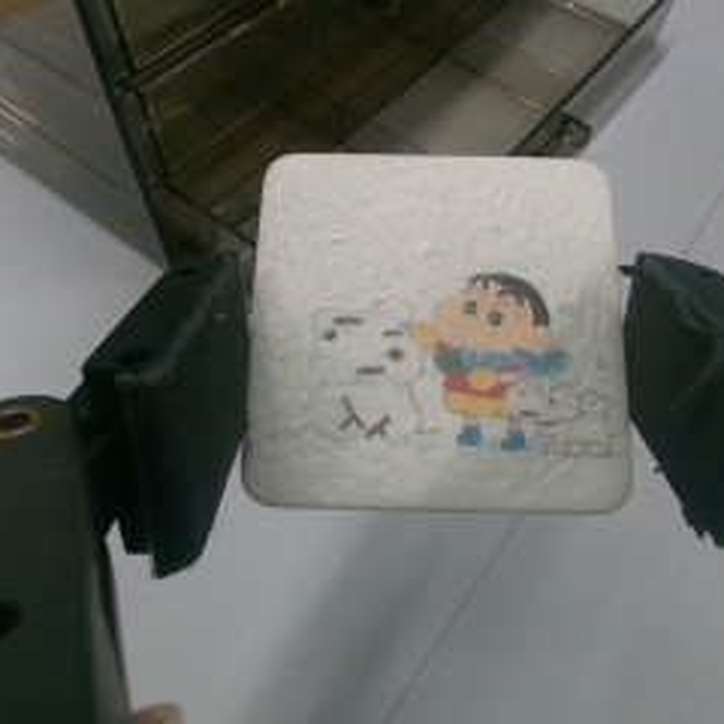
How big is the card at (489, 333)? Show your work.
True span: about 5.4 cm
Opposite edges: (251, 329), (619, 336)
Span in pixels = sqrt((619 - 251)^2 + (336 - 329)^2) = 368 px
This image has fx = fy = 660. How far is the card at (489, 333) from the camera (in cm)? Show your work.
Depth = focal length * true span / span in pixels = 660 * 5.4 / 368 = 9.7 cm
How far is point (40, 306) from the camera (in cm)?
20.9
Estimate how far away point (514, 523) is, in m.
0.178
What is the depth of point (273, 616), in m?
0.164
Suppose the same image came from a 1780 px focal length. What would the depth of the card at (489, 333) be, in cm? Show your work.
Depth = focal length * true span / span in pixels = 1780 * 5.4 / 368 = 26.1 cm
